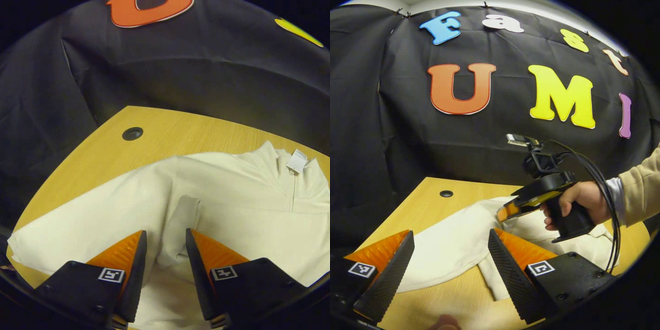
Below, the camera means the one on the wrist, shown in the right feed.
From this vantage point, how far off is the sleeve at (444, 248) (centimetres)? The sleeve at (444, 248) appears at a camera distance of 29.4 cm.
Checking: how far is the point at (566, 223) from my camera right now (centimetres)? From where the picture was taken, the point at (566, 223) is about 22.2 cm away.
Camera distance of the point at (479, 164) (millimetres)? Along the camera's viewing axis, the point at (479, 164) is 667 mm out.
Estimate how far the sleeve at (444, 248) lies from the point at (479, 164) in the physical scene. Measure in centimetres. The distance separating the point at (479, 164) and the sleeve at (444, 248) is roughly 43.8 cm.
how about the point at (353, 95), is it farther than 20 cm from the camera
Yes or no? yes
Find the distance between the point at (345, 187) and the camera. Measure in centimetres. Along the camera's viewing axis, the point at (345, 187) is 48.2 cm out.
